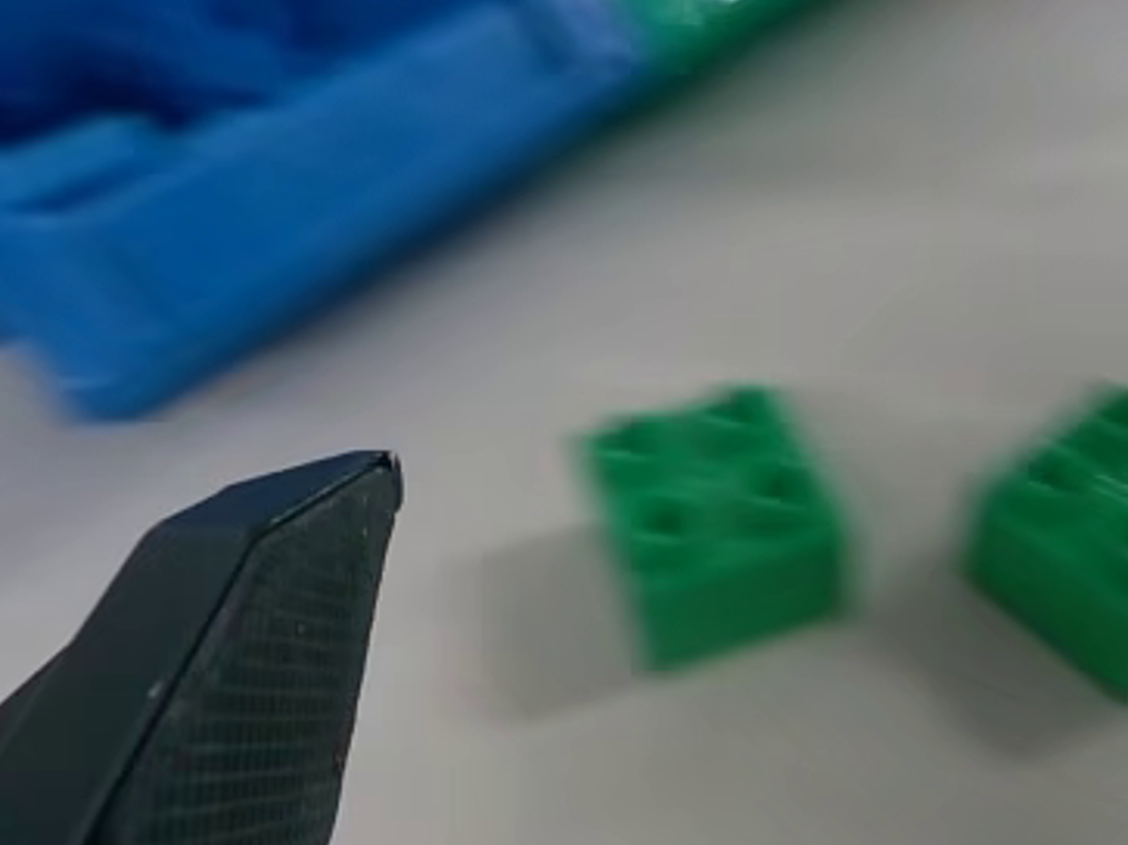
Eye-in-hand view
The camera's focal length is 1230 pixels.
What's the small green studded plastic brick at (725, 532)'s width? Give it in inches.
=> 1.2
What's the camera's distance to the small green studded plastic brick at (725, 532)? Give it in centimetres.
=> 16.4
